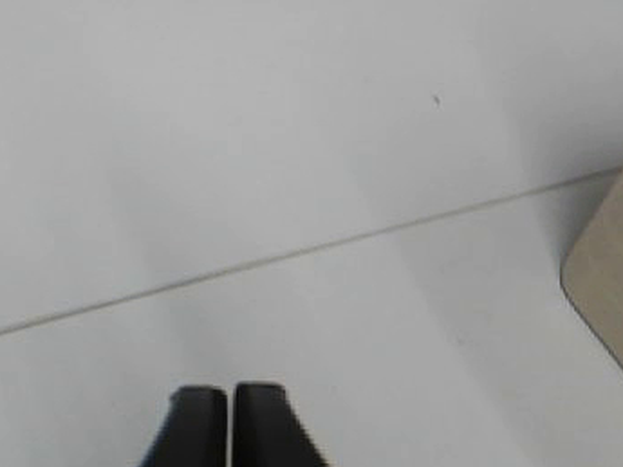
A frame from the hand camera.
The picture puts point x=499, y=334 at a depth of 0.56 meters.
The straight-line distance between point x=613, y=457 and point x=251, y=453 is 0.47 meters.
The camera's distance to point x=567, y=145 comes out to 0.66 meters.
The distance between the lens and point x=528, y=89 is 0.69 meters.
